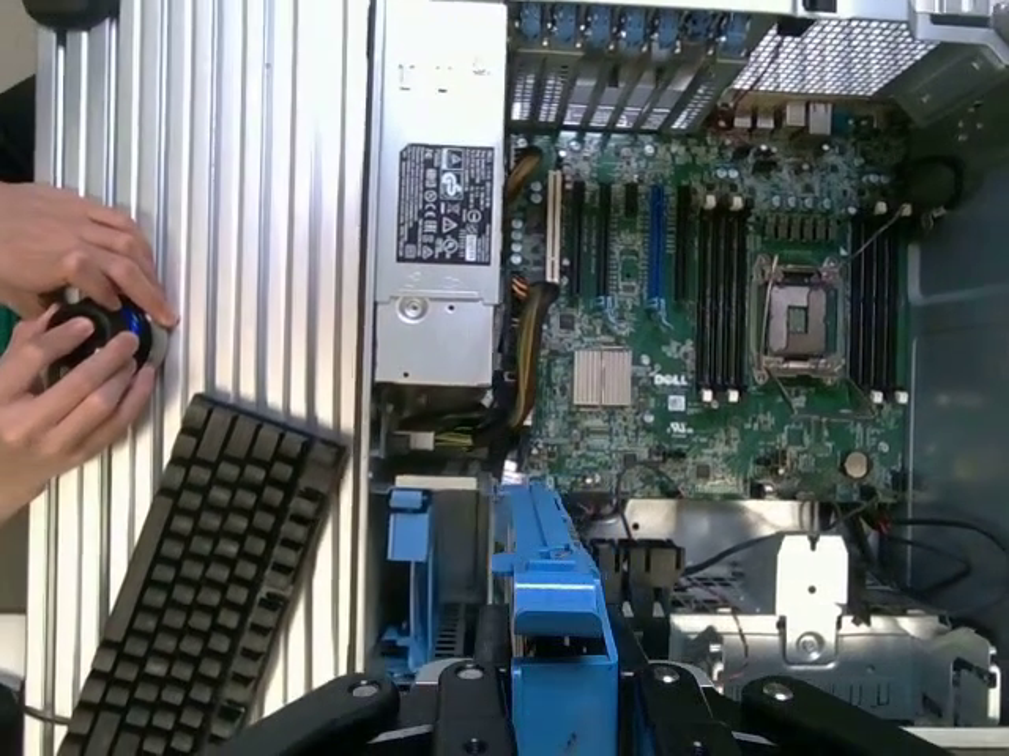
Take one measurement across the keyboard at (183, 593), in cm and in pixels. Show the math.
Physical span ≈ 12.0 cm
Opposite edges: (127, 572), (278, 629)
Span in the image = √((278 − 127)² + (629 − 572)²) = 161 px
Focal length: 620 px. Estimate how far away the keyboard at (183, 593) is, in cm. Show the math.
Depth = focal length × physical span / span in the image = 620 × 12.0 / 161 = 46.2 cm
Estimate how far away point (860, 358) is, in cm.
49.1
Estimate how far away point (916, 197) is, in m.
0.479
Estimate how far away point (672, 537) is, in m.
0.493
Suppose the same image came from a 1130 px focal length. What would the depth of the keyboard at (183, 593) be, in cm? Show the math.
Depth = focal length × physical span / span in the image = 1130 × 12.0 / 161 = 84.2 cm
